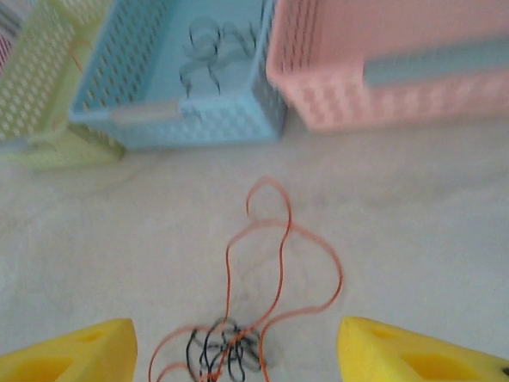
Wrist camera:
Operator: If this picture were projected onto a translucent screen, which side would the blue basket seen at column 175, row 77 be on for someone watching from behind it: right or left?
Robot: Right
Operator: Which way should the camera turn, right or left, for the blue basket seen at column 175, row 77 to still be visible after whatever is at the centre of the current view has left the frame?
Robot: Left
